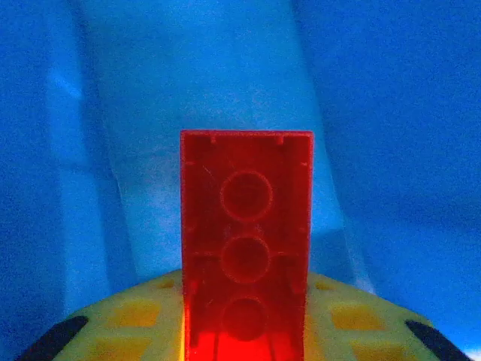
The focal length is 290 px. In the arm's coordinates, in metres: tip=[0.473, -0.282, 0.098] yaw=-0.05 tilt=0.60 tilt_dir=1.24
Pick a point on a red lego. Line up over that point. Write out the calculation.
Red lego: at (246, 226)
Spot straight below the gripper: (244, 287)
Error right in the picture ≈ -0.003 m
Error up in the picture ≈ 0.020 m
Picture right, in the arm's axes = (cos(yaw), sin(yaw)) = (cos(-0.05), sin(-0.05)) = (0.999, -0.050)
Picture up, in the arm's axes = (-sin(yaw), cos(yaw)) = (0.050, 0.999)
Move = error right × picture right + error up × picture up = -0.003 × (0.999, -0.050) + 0.020 × (0.050, 0.999) = (-0.002, 0.020) m
Goal = tip + move = (0.473, -0.282) + (-0.002, 0.020) = (0.471, -0.262) m
Distance to move = √((-0.002)² + 0.020²) = 0.02010 m
Lined up already (within 0.02 m)? 0.02010 ≥ 0.02, so no
